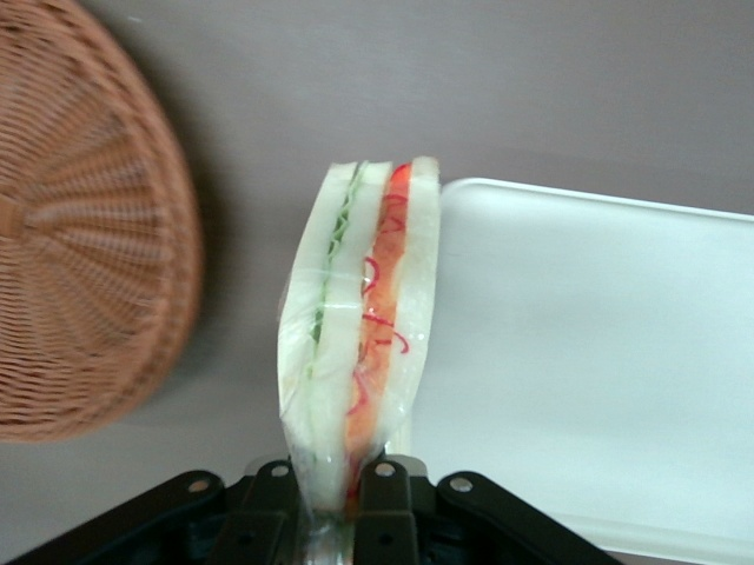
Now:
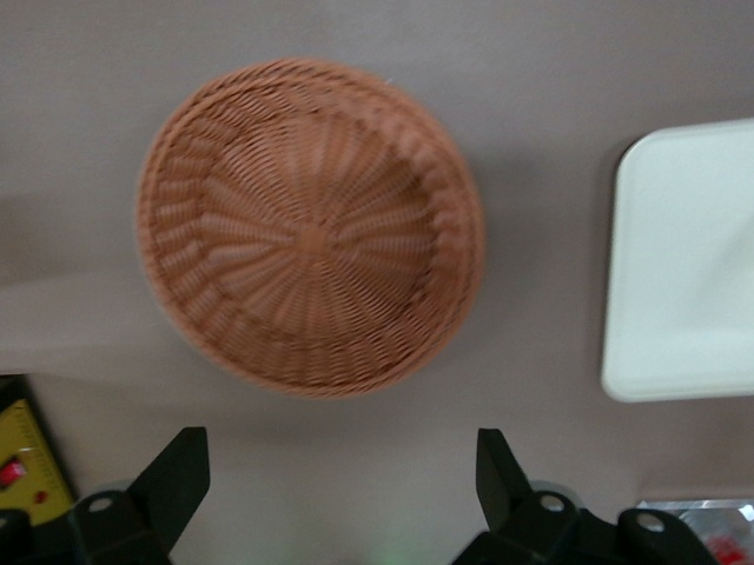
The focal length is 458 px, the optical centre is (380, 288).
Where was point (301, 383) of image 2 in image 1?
out of view
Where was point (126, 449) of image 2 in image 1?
out of view
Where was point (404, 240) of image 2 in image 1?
[127, 246]
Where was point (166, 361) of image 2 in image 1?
out of view
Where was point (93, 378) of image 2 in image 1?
out of view
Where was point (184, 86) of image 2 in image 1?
out of view
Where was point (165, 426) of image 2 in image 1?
out of view
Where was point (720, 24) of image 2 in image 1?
[565, 62]
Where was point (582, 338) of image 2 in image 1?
hidden
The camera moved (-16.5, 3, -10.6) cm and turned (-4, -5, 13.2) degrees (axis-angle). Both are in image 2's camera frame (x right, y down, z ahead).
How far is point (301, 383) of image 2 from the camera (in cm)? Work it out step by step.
Same point in image 1: out of view, so can't triangulate
Depth ≈ 43.8 cm
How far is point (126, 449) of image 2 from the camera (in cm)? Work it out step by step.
Same point in image 1: out of view, so can't triangulate
Depth ≈ 55.2 cm
